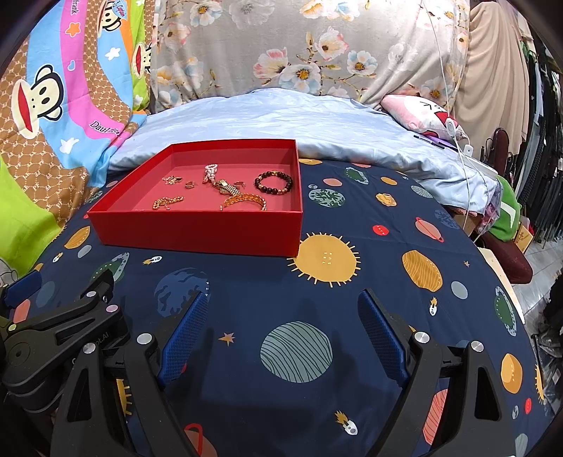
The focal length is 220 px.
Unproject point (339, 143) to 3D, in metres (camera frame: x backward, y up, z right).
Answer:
(-0.413, 0.193, 0.117)

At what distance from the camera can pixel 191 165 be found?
37.8 cm

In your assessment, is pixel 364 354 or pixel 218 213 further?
pixel 218 213

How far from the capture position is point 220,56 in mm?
787

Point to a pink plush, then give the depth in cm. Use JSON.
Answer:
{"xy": [419, 113], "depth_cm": 73.4}

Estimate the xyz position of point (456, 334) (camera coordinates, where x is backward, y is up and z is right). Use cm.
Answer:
(-13.3, -8.7, 15.4)

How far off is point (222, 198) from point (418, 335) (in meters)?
0.273

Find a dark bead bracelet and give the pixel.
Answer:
[273, 183]

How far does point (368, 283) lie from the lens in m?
0.181

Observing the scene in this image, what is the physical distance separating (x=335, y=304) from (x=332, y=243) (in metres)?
0.074

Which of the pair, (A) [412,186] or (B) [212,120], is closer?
(A) [412,186]

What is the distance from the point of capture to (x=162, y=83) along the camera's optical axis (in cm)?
80.7

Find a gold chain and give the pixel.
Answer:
(167, 203)

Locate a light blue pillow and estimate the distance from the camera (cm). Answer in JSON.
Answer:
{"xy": [282, 120], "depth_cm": 57.4}

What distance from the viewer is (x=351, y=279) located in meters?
0.185

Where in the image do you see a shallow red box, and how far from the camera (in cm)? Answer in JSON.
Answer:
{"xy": [197, 232], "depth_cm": 18.4}

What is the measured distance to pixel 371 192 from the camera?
0.320 m

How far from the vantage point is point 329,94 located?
38.91 inches

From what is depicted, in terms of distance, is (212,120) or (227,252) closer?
(227,252)

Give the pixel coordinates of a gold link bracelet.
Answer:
(244, 198)

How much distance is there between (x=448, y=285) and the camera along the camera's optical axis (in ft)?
0.578

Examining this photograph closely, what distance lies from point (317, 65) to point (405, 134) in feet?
1.985

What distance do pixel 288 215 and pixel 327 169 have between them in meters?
0.243
